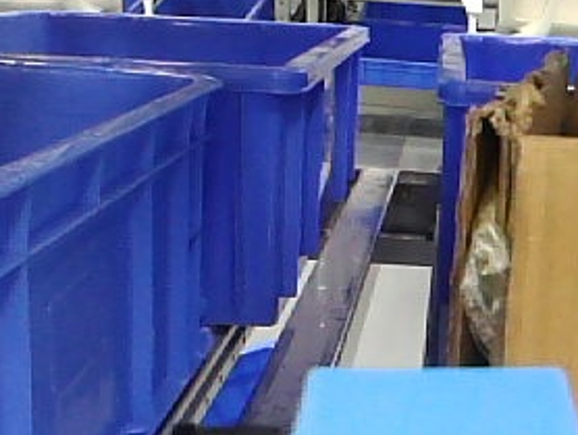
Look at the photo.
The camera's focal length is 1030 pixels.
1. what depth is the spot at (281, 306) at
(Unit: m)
0.72m
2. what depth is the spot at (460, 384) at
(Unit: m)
0.10m
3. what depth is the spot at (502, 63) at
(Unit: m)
0.99m
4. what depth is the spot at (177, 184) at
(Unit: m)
0.55m
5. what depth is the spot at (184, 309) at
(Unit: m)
0.59m
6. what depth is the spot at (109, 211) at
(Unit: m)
0.45m
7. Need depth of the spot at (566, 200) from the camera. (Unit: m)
0.28m
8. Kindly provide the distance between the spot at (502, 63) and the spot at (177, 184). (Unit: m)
0.53m
